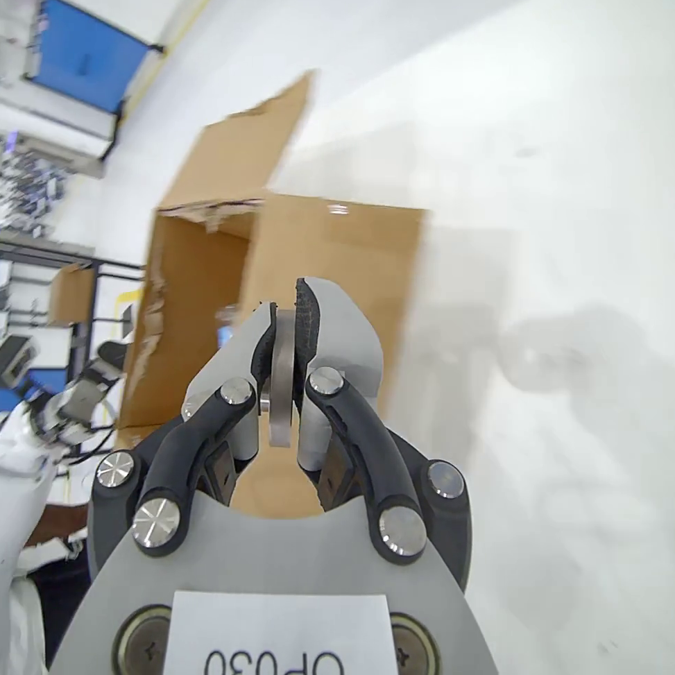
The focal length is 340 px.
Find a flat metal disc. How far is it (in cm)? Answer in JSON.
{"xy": [280, 387], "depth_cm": 10.1}
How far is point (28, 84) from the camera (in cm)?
324.1
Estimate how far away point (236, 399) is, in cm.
8.1
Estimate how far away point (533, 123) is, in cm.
25.9
